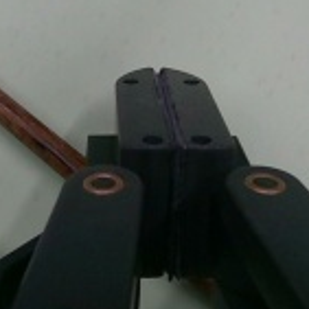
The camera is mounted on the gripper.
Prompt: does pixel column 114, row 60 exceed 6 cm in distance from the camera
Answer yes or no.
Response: Yes.

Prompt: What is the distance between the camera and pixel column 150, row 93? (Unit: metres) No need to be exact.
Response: 0.10

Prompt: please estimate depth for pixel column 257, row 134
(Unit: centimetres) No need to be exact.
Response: 12

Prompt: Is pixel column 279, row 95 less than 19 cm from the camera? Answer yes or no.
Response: Yes.

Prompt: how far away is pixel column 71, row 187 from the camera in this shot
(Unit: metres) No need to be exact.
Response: 0.07

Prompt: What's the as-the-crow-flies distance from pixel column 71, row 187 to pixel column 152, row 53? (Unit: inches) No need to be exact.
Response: 2

